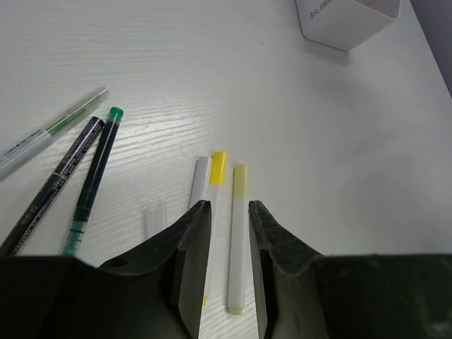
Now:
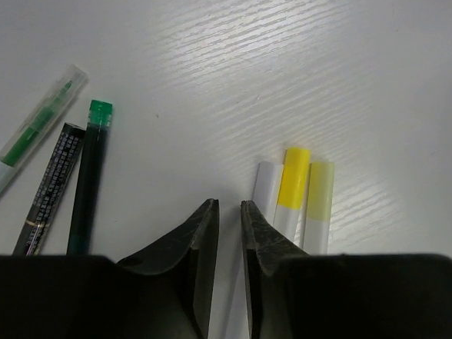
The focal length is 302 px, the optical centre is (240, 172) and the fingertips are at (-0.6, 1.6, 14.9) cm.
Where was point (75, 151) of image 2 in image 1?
[97, 134]
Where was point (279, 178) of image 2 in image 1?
[210, 168]
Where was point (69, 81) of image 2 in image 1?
[99, 95]
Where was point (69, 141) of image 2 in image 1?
[96, 126]
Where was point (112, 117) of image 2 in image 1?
[121, 118]
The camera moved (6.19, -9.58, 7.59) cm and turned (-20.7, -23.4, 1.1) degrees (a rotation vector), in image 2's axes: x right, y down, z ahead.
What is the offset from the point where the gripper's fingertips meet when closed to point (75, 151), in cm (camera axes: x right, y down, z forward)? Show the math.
Same point in image 1: (97, 134)
Lens distortion: small
Without the rotation = (97, 134) rotated by (20.7, 23.4, -1.1) degrees = (221, 23)
Shift in x = 221 − 75 = 146 px
Pixels from centre = 221 − 240 = -19 px
Depth = (focal length × move right − pixels from centre × move ahead) / shift = (302 × 6.19 − (-19) × 7.59) / 146 = (1869.38 − (-144.21)) / 146 = 2013.59 / 146 = 13.8 cm
Right of the camera = (x − centre x) × depth / focal length = (75 − 240) × 13.8 / 302 = -7.5 cm
Down from the camera = (y − centre y) × depth / focal length = (151 − 172) × 13.8 / 302 = -1.0 cm
From the fingertips = (right, down, depth) − fingertips = (-7.5, -1.0, 13.8) − (-0.6, 1.6, 14.9) = (-6.9, -2.6, -1.1) cm
If I closed now, would that point be between the fingertips? no
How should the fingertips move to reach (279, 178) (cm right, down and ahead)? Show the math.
Same point in image 1: (210, 168)
Lens distortion: small
Without the rotation = (210, 168) rotated by (20.7, 23.4, -1.1) degrees = (339, 48)
Shift in y = 48 − 178 = -130 px
Pixels from centre = 48 − 172 = -124 px
Depth = (focal length × move down − pixels from centre × move ahead) / shift = (302 × (-9.58) − (-124) × 7.59) / (-130) = (-2893.16 − (-941.16)) / (-130) = -1952 / (-130) = 15.0 cm
Right of the camera = (x − centre x) × depth / focal length = (279 − 240) × 15.0 / 302 = 1.9 cm
Down from the camera = (y − centre y) × depth / focal length = (178 − 172) × 15.0 / 302 = 0.3 cm
From the fingertips = (right, down, depth) − fingertips = (1.9, 0.3, 15.0) − (-0.6, 1.6, 14.9) = (2.5, -1.3, 0.1) cm
If I closed now, would that point be between the fingertips? maybe
